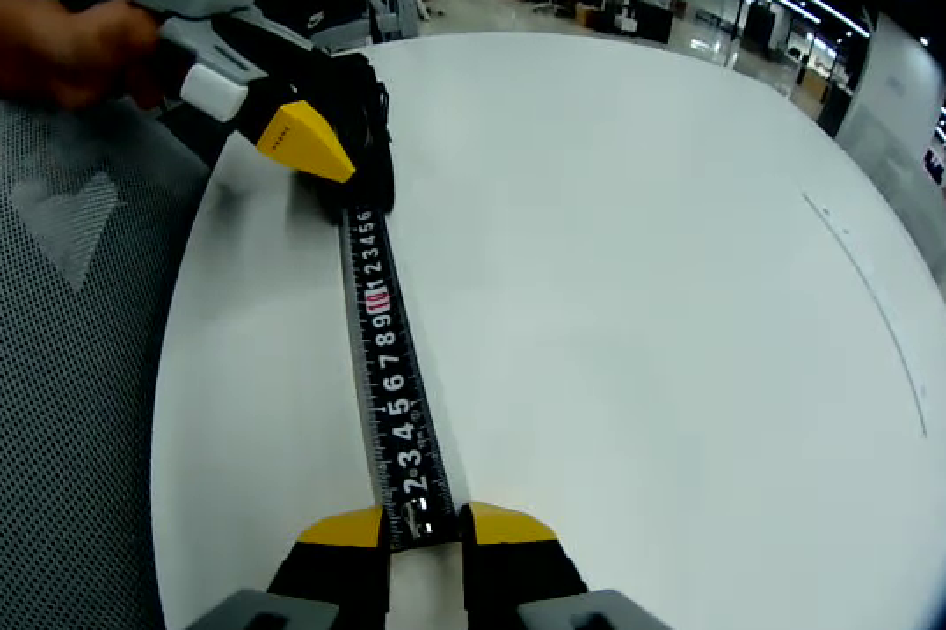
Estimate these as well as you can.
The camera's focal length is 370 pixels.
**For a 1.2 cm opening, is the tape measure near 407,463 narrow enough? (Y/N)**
N

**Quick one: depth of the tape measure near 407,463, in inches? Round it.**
From the lens, the tape measure near 407,463 is about 5 in away.

